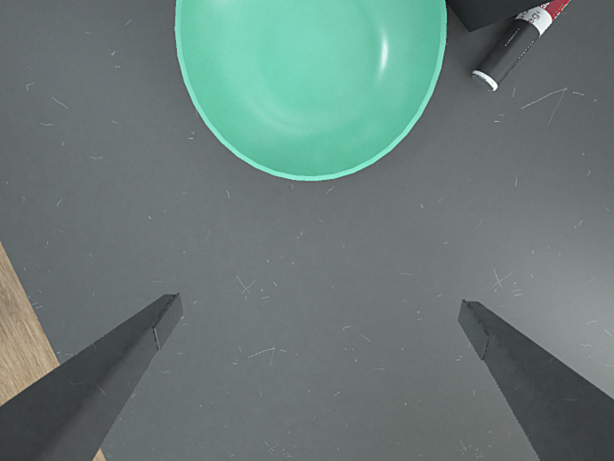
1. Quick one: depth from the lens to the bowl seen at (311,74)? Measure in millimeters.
221
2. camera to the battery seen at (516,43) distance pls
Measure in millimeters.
197
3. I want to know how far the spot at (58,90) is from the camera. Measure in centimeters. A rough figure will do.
24
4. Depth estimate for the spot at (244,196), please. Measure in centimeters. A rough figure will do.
26
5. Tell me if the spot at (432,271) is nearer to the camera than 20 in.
yep
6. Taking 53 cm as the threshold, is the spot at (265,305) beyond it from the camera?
nope
